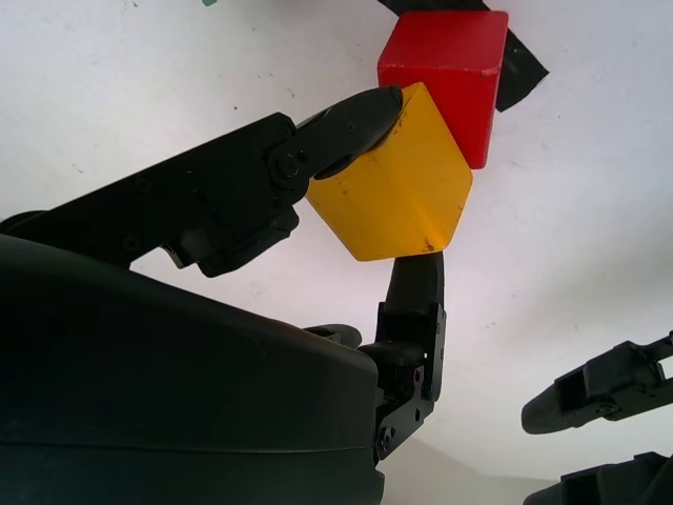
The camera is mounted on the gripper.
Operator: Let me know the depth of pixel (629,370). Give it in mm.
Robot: Somewhere near 181 millimetres.
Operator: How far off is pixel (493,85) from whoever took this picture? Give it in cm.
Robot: Looks like 15.2 centimetres.
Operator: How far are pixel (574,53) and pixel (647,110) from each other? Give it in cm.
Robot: 4.6 centimetres
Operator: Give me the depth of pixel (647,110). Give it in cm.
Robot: It's 19.0 centimetres away.
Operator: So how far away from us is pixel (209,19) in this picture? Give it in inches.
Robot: It's roughly 8.8 inches from the lens.
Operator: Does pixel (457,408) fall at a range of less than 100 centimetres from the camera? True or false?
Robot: true
